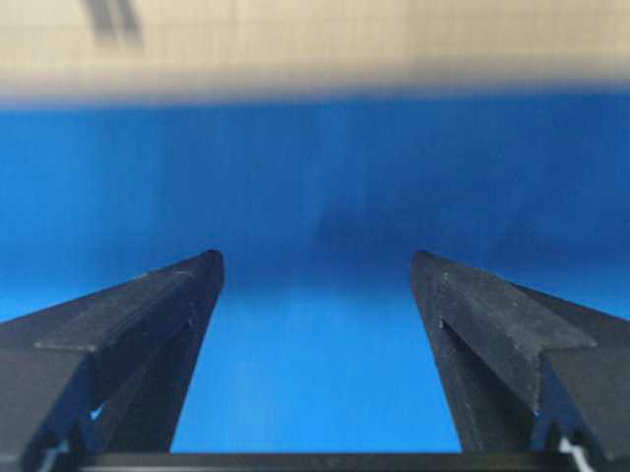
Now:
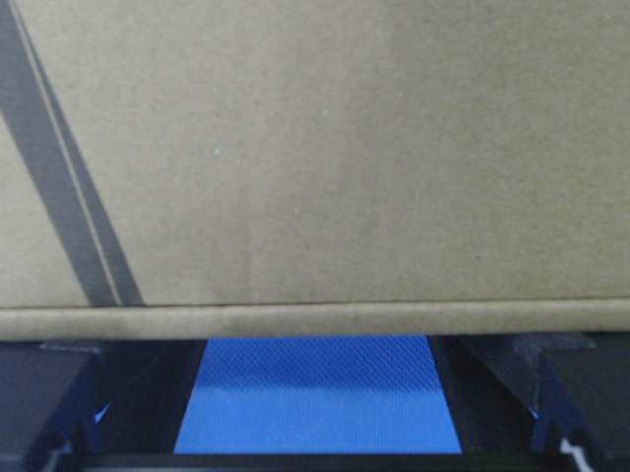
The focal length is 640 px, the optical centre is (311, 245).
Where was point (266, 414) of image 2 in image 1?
[275, 311]
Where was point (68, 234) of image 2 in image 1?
out of view
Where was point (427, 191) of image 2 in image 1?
out of view
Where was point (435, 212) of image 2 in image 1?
out of view
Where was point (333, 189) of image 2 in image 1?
out of view
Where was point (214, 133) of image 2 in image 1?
out of view
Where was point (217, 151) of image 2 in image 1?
out of view
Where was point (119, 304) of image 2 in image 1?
out of view
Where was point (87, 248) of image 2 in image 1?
out of view
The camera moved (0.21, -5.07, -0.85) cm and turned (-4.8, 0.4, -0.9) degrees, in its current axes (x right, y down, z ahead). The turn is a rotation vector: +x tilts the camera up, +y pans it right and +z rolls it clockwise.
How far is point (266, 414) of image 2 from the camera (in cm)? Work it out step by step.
In image 1: (275, 311)
Lens distortion: small
Without the rotation = (275, 311) rotated by (4.8, -0.4, 0.9) degrees = (270, 257)
Shift in y = 257 - 414 = -157 px
Pixels from centre = 257 - 245 = 12 px
Depth = (focal length * move down - pixels from centre * move ahead) / shift = (640 * (-5.07) - 12 * (-0.85)) / (-157) = (-3244.8 - (-10.2)) / (-157) = -3234.6 / (-157) = 20.6 cm
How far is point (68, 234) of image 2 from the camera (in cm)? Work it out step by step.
In image 1: out of view, so can't triangulate
Estimated depth ~ 8.8 cm
